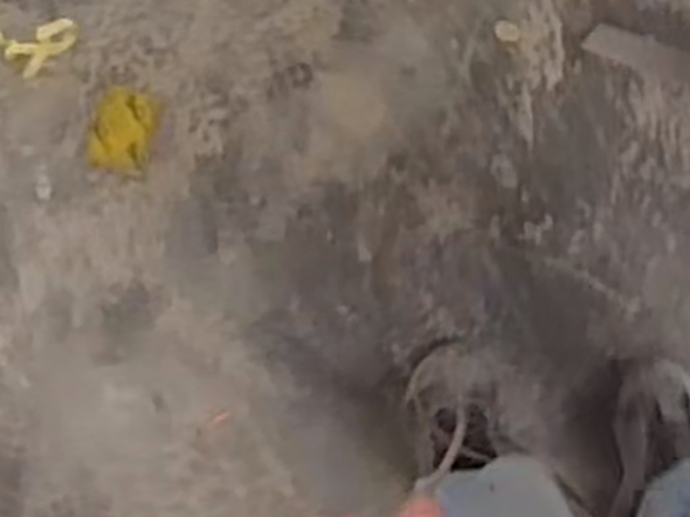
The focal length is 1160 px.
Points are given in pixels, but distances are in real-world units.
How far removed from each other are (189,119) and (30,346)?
333mm

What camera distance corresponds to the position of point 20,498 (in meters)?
1.426

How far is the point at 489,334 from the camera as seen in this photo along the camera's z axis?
1.430 m

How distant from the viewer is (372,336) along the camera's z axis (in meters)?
1.420

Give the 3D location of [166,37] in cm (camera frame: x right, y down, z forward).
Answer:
(-21.7, -26.8, 140.1)

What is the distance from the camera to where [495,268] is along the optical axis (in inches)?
56.28

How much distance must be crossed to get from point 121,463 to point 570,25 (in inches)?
29.99

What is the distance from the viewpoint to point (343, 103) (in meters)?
1.412

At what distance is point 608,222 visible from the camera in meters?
1.435

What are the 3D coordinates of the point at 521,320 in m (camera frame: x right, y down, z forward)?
(0.217, 0.076, 1.437)

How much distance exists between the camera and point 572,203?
1.429 meters

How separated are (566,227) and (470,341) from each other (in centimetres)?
18.4

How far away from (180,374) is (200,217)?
0.628 ft

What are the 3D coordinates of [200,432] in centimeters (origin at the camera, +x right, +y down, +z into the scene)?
(-17.5, 20.9, 142.6)

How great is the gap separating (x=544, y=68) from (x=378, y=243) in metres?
0.295

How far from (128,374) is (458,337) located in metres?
0.402

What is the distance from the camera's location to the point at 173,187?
1406 mm

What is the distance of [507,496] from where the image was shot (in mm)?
958
